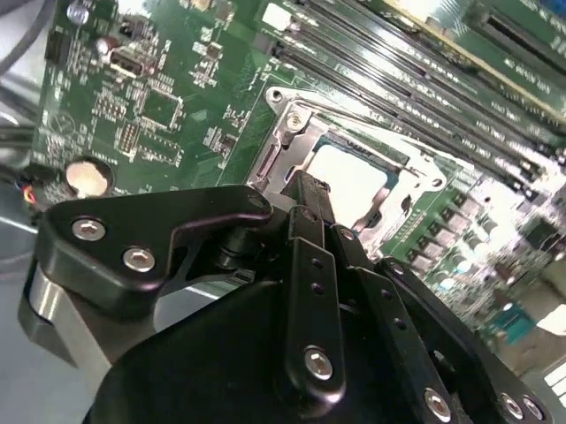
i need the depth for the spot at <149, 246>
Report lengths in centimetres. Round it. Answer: It's about 7 centimeters away.
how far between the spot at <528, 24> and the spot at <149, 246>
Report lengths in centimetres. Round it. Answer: The distance is about 18 centimeters.
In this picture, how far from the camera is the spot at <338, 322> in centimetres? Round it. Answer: It's 7 centimeters away.
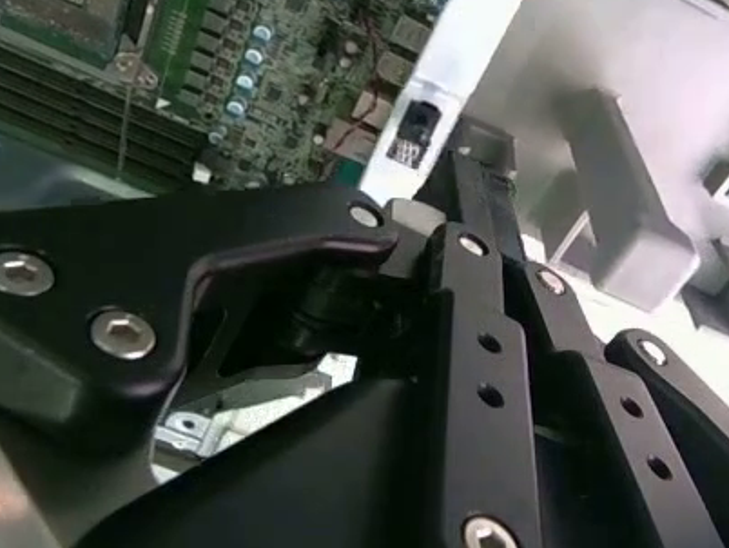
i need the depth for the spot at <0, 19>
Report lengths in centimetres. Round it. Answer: It's about 35 centimeters away.
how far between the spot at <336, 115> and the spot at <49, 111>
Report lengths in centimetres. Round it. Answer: The distance is about 15 centimeters.
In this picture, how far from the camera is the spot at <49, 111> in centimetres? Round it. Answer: It's 37 centimeters away.
